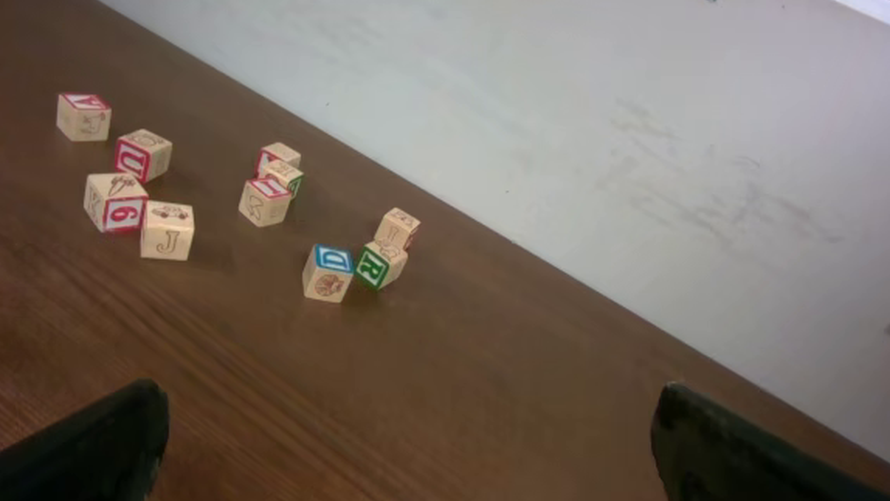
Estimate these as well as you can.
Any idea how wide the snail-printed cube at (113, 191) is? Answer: about 4.2 cm
